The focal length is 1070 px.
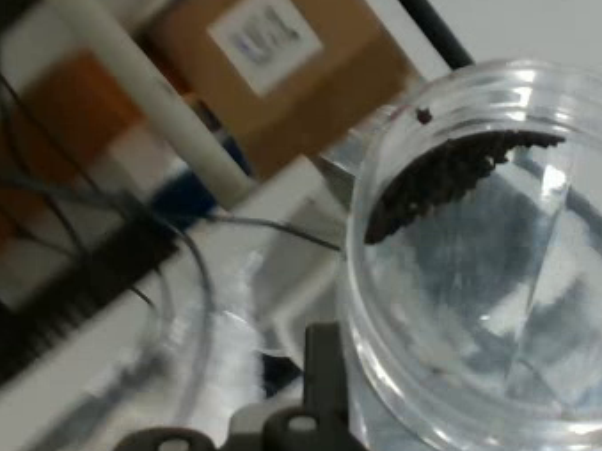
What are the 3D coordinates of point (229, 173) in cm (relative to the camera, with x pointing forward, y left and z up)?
(104.5, 6.9, 5.1)

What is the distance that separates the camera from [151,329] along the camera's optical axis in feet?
2.486

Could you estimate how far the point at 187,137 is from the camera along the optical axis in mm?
1048

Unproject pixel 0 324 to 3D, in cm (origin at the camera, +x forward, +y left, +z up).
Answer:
(130.9, 36.1, -11.9)

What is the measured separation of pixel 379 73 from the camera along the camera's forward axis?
1185 mm

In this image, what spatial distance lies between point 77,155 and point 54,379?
1.669 ft

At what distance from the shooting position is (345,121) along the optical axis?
1.214 meters

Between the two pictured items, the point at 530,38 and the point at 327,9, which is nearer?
the point at 530,38

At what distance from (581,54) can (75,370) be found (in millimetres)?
553

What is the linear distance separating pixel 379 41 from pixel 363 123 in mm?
93

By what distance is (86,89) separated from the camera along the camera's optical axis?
1.147 metres

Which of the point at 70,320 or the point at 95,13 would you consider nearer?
the point at 95,13

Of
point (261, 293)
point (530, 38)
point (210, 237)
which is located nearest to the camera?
point (210, 237)

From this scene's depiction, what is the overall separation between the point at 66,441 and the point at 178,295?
890 mm

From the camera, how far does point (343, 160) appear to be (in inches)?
50.91

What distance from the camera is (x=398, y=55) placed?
3.847ft

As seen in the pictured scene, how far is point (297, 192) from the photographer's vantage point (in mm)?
1027
